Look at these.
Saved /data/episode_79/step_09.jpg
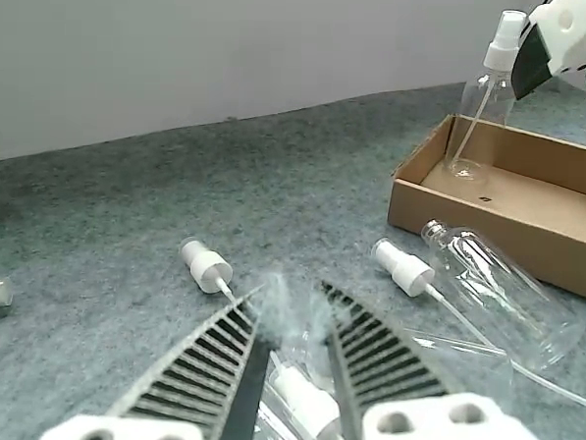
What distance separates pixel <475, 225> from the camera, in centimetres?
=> Roughly 31 centimeters
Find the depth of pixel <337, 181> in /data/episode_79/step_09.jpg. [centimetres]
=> Roughly 40 centimeters
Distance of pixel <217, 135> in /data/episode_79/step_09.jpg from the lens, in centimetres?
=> Roughly 46 centimeters
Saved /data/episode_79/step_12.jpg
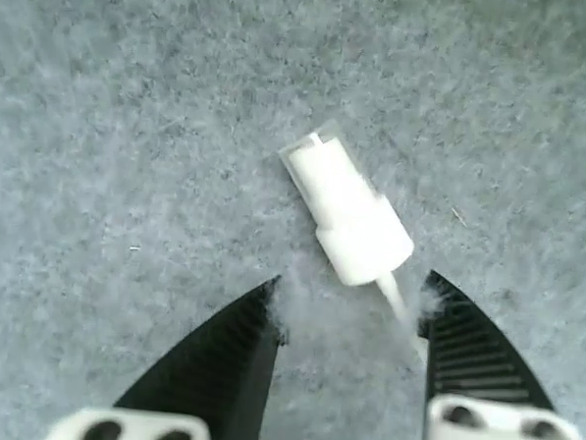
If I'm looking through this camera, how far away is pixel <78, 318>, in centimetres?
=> Roughly 14 centimeters
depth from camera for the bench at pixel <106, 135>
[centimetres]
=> Roughly 12 centimeters
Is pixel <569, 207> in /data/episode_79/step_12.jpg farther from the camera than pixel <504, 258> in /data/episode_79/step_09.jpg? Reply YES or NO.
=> NO
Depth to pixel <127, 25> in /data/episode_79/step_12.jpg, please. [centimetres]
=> Roughly 12 centimeters
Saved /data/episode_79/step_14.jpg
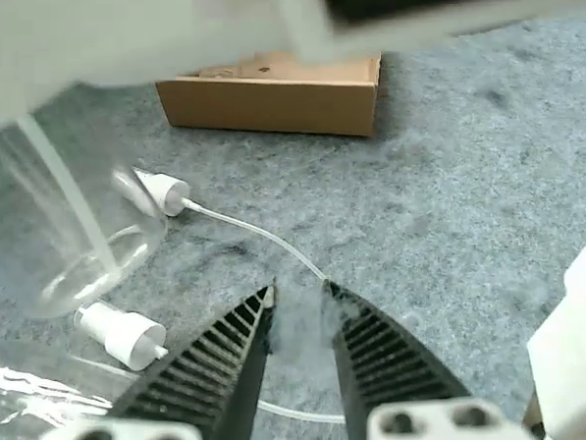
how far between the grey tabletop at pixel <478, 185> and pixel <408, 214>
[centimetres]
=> Roughly 5 centimeters
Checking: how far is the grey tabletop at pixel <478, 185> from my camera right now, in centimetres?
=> Roughly 28 centimeters
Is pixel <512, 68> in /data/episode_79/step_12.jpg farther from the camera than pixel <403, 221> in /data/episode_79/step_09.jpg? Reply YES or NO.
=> NO
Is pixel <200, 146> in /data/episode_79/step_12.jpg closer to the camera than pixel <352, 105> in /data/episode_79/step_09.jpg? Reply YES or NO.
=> YES
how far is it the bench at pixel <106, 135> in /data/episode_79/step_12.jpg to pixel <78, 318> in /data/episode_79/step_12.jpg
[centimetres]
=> Roughly 6 centimeters
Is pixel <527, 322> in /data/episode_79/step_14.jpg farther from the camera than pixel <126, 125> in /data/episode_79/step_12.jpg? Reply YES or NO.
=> YES
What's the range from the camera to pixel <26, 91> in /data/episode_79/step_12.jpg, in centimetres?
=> Roughly 12 centimeters
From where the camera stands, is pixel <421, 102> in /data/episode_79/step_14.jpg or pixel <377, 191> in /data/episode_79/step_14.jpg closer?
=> Pixel <377, 191> in /data/episode_79/step_14.jpg
